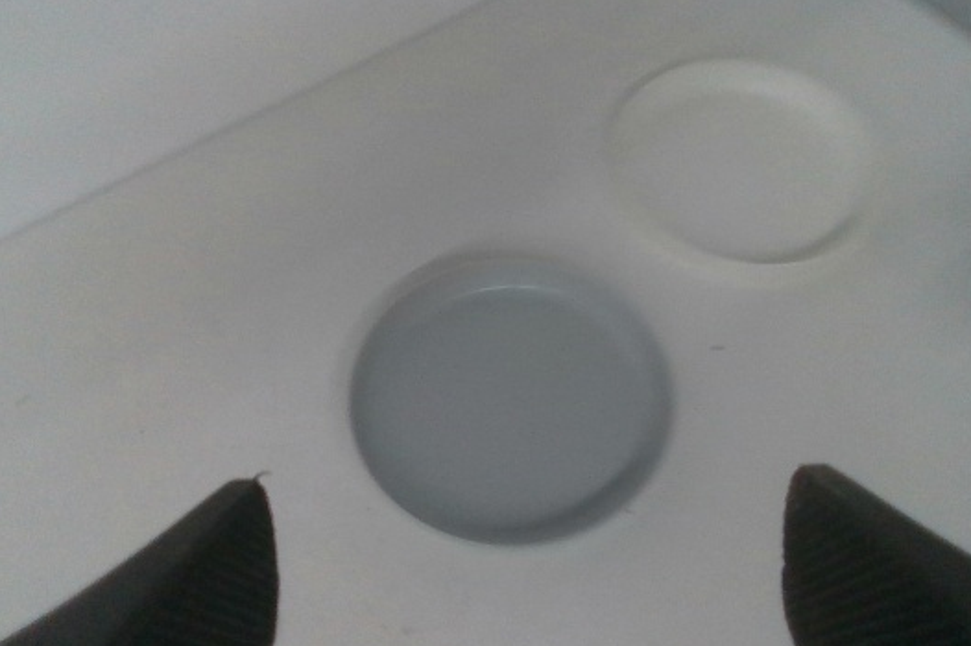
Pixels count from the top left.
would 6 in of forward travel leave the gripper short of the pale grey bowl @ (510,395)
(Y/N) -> Y
